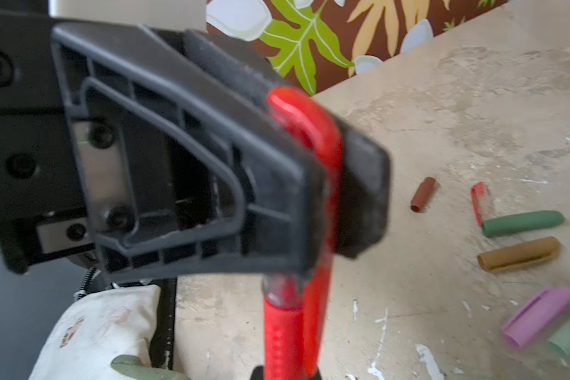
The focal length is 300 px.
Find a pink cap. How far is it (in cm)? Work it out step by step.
Location: (548, 302)
Opposite edges: (507, 342), (564, 286)
Size in pixels = √((564 - 507)² + (342 - 286)²) = 80 px
True size ≈ 5.9 cm
Distance from the camera = focal length × true size / size in pixels = 300 × 5.9 / 80 = 22.1 cm
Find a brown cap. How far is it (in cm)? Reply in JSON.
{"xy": [521, 255], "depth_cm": 24.6}
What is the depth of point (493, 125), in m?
0.362
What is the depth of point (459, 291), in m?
0.254
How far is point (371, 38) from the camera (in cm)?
58.4
